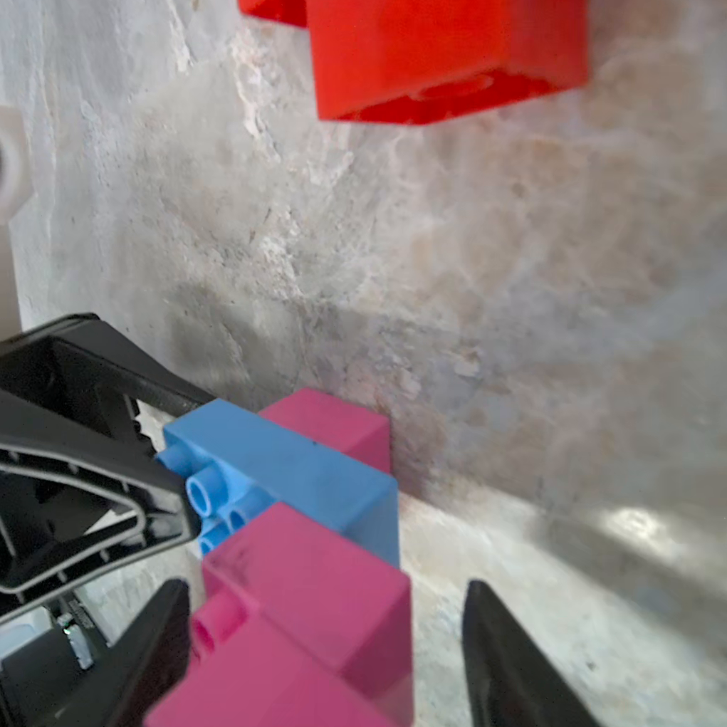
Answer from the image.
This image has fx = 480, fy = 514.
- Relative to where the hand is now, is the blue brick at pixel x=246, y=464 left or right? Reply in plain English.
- In the photo, the blue brick at pixel x=246, y=464 is found to the left of the gripper.
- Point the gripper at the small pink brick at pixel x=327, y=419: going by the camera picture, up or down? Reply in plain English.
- From the wrist cam's viewpoint, getting the tool on the small pink brick at pixel x=327, y=419 means going up.
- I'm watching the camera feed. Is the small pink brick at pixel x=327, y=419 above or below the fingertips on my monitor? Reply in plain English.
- The small pink brick at pixel x=327, y=419 appears above the fingertips in the photo.
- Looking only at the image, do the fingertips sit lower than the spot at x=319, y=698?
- No.
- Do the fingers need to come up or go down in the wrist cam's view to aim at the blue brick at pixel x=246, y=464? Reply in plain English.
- Aiming the end effector at the blue brick at pixel x=246, y=464 requires, in the camera image, a move up.
